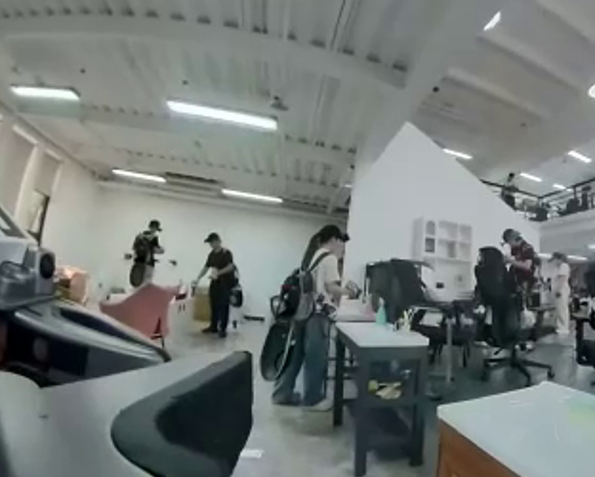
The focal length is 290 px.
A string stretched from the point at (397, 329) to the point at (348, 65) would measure 2.115 metres.
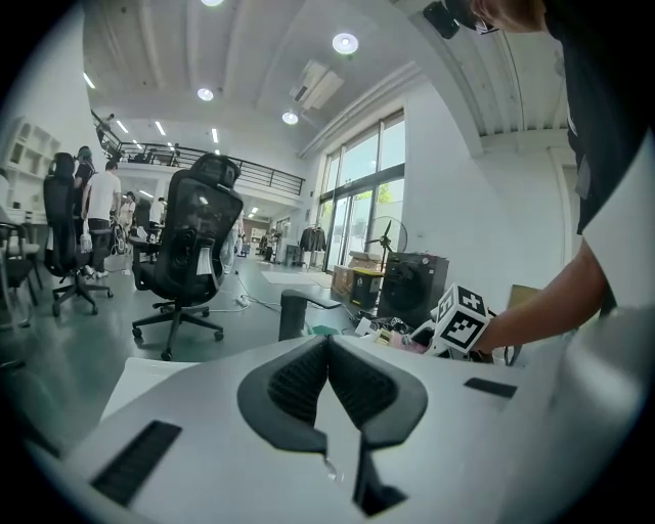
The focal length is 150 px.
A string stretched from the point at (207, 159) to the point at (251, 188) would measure 5.449 metres.
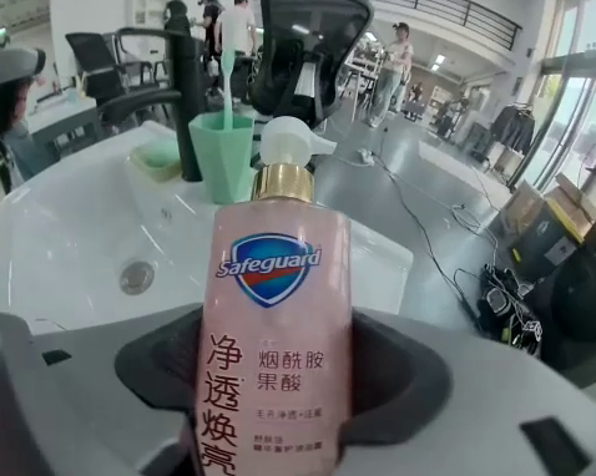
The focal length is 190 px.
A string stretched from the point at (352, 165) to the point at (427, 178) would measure 0.926 metres.
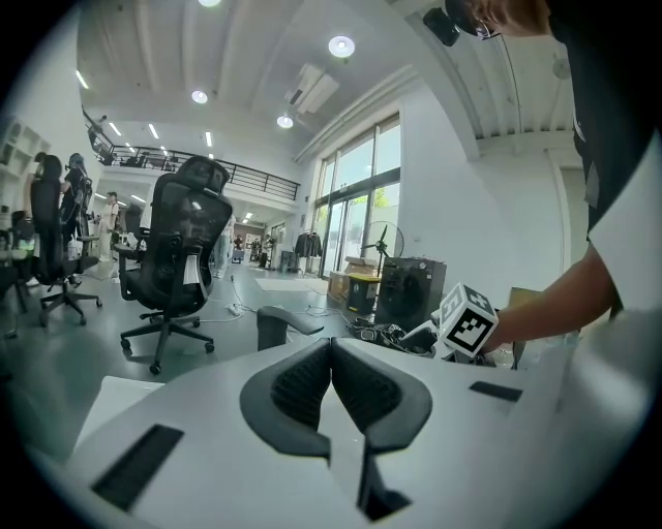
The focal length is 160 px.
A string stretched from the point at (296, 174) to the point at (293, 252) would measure 3.530 metres.
